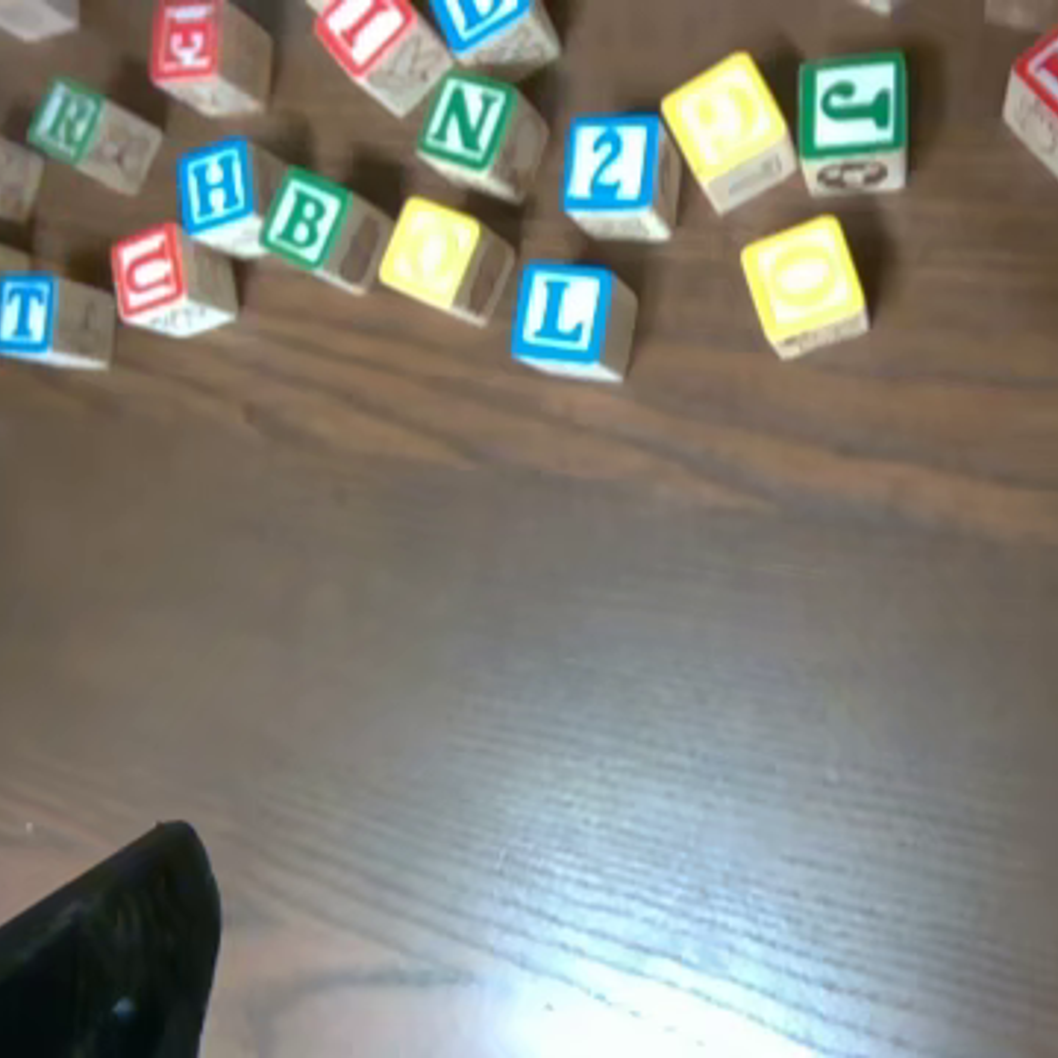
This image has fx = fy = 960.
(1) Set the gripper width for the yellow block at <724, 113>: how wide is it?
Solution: 2.9 centimeters.
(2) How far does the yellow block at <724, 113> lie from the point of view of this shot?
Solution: 28.4 centimeters.
